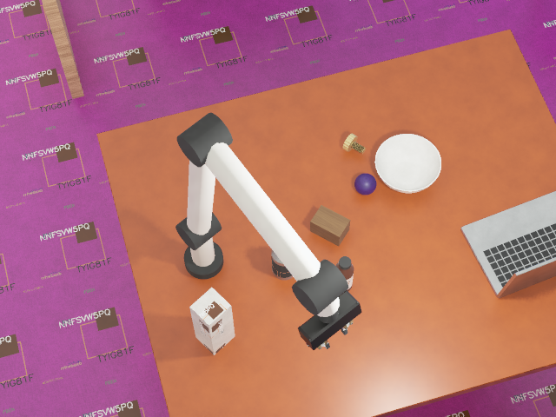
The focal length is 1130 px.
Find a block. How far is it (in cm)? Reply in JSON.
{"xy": [329, 225], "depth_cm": 282.6}
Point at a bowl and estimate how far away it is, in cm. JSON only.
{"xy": [407, 162], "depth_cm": 296.4}
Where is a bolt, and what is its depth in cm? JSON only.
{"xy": [353, 144], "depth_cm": 295.9}
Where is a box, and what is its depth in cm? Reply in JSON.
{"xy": [213, 321], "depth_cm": 256.0}
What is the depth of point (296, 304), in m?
2.787
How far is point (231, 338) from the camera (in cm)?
274.0
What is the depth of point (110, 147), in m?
3.000
